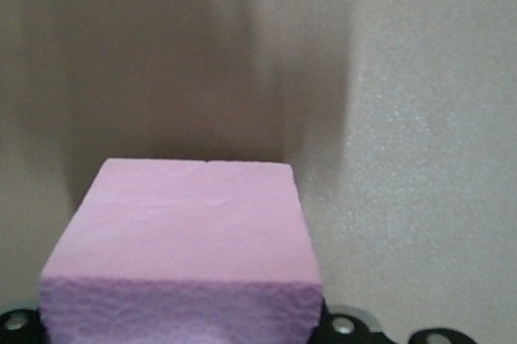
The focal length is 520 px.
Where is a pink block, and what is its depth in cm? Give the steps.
Location: (182, 285)
Endpoints: (40, 285), (320, 285)
Size in the image = 320 - 40 = 280 px
True size ~ 6.1 cm
Distance = focal length * true size / size in the image = 520 * 6.1 / 280 = 11.3 cm
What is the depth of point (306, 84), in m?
0.162
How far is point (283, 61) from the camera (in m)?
0.161
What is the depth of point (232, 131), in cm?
16.9
